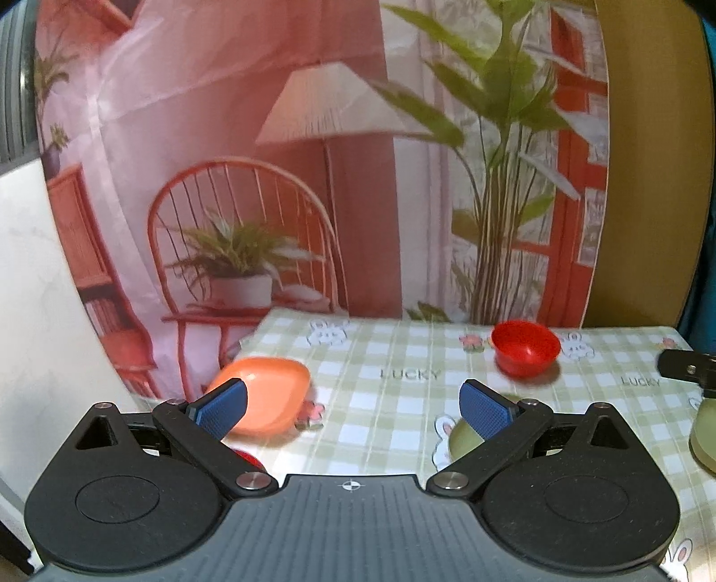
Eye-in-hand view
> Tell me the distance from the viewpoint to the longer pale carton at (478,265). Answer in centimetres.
not found
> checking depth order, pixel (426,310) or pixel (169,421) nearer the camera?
pixel (169,421)
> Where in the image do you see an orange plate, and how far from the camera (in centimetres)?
(269,394), 47.7 centimeters
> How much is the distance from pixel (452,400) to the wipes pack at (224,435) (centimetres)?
wipes pack not visible
